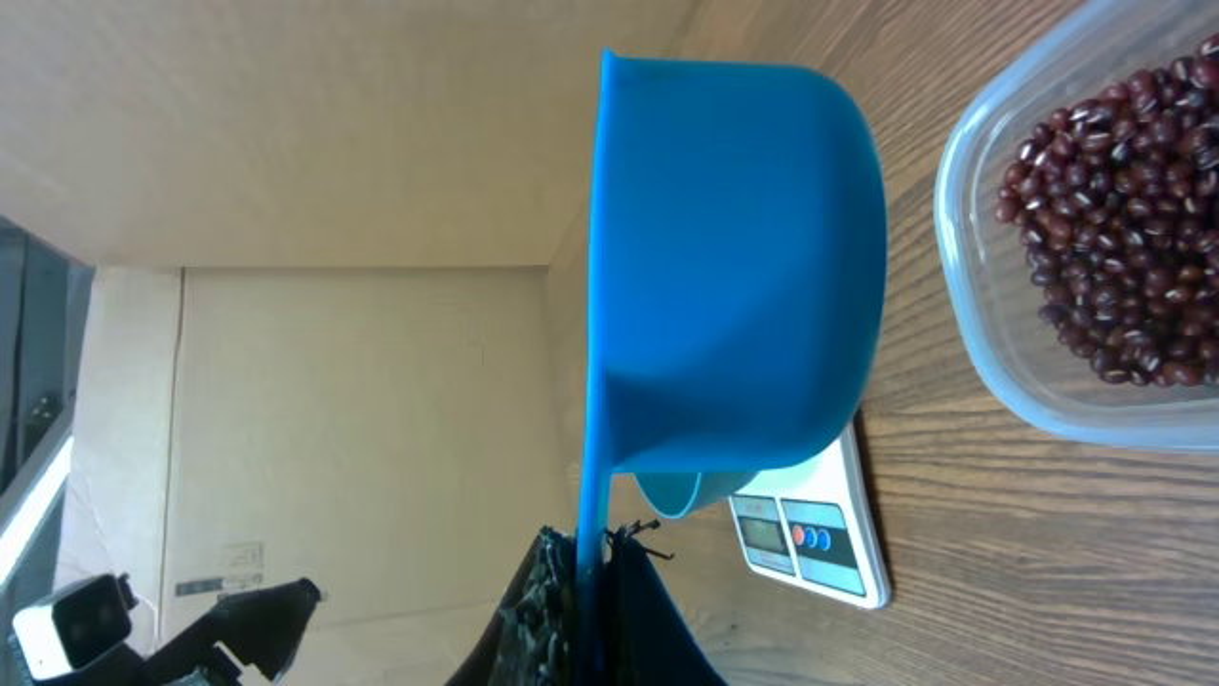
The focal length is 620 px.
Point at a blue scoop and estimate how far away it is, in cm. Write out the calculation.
Pixel: (738, 231)
Edge pixels: (590, 332), (875, 344)
Span in the image = √((875 − 590)² + (344 − 332)²) = 285 px
Real span ≈ 4.4 cm
Distance = focal length × real span ÷ span in the image = 620 × 4.4 ÷ 285 = 9.6 cm
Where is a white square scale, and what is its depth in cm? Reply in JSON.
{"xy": [802, 515], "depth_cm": 39.8}
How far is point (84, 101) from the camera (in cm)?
57.2
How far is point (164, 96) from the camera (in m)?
0.574
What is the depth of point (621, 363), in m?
0.087
